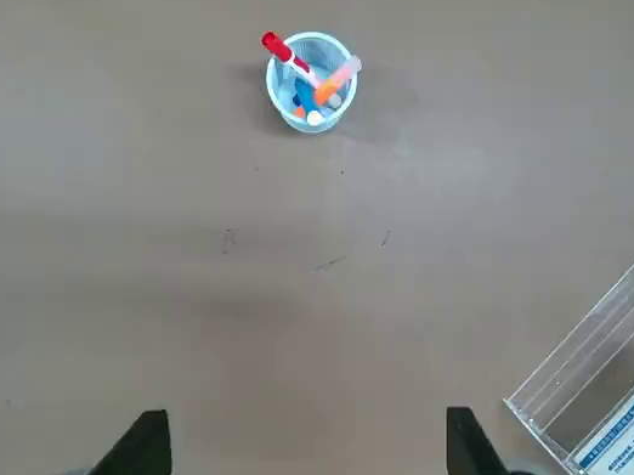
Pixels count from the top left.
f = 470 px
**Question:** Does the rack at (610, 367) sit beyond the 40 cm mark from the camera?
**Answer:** yep

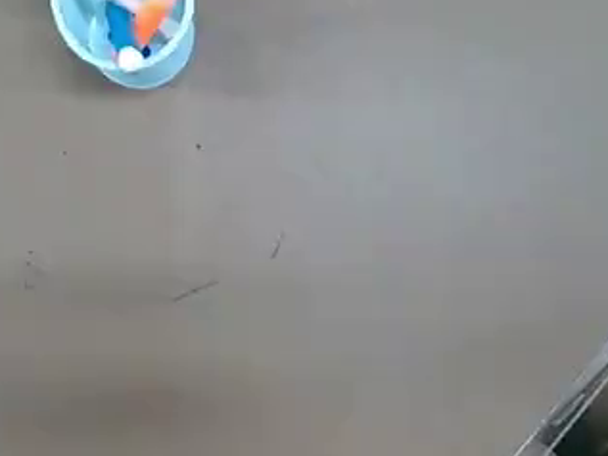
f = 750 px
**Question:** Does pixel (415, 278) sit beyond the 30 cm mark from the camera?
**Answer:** yep

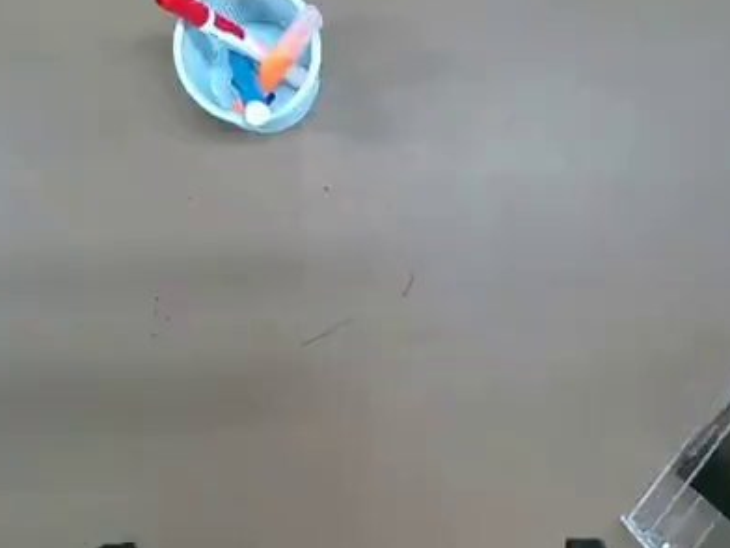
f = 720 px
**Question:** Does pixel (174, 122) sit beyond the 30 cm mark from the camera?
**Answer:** yep

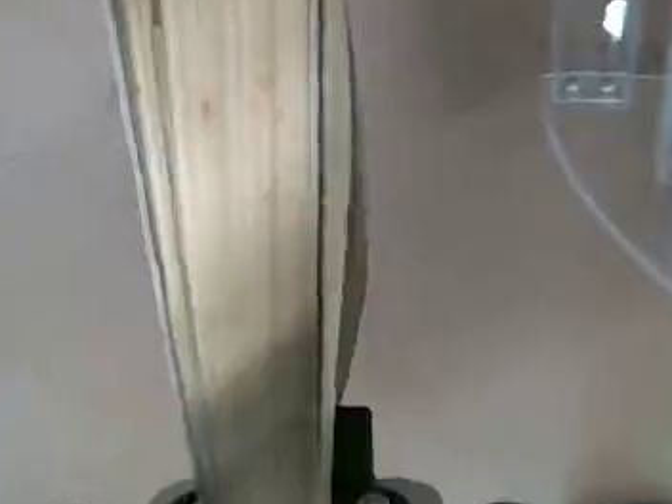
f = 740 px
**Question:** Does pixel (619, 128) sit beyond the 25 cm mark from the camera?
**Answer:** yep

